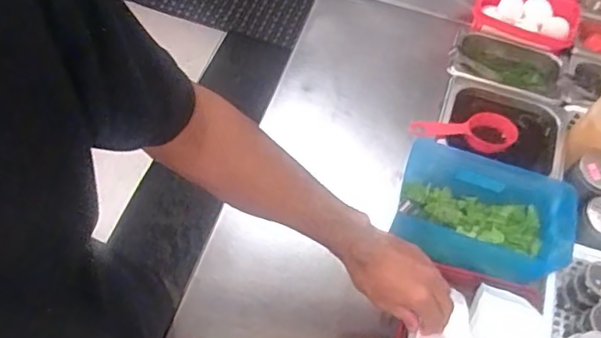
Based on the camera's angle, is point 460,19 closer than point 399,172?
No

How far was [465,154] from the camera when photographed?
0.79 metres

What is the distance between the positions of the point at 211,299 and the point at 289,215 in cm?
23.7

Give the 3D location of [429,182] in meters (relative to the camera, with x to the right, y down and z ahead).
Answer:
(0.185, 0.020, 0.825)

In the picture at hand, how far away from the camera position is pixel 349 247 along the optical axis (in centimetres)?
59.2

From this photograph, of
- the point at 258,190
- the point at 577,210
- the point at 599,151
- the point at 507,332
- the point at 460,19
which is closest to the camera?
the point at 258,190

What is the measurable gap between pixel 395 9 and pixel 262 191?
65.3cm

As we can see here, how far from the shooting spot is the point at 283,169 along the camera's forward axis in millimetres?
537

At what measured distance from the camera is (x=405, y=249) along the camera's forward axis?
0.63 metres

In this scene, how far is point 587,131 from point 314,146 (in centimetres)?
39.5

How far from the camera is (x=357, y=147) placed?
2.909 feet

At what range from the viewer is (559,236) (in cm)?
76.5

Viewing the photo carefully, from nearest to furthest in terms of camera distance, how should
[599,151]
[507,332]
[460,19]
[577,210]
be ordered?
[507,332]
[577,210]
[599,151]
[460,19]

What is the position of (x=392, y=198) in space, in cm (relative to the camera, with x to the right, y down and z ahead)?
(14.0, 4.6, 86.5)

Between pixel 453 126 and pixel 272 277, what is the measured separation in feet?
1.10

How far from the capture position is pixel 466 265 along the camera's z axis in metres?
0.75

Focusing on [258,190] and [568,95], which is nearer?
[258,190]

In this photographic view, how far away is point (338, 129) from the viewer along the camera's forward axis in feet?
2.96

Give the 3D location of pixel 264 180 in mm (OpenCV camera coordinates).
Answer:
(-35, 11, 532)

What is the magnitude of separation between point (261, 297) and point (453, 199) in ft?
1.00

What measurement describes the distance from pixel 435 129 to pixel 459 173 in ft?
0.23

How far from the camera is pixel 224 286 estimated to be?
2.440 feet

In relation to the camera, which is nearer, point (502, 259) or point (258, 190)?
point (258, 190)
